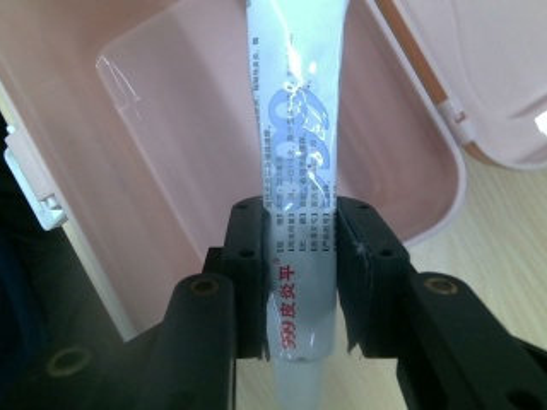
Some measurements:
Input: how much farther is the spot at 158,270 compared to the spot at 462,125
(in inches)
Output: 2.5
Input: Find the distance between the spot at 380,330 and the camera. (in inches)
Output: 3.1
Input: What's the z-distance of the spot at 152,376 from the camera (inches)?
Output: 2.0
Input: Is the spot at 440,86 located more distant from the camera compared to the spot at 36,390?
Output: yes
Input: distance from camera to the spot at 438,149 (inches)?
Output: 6.3
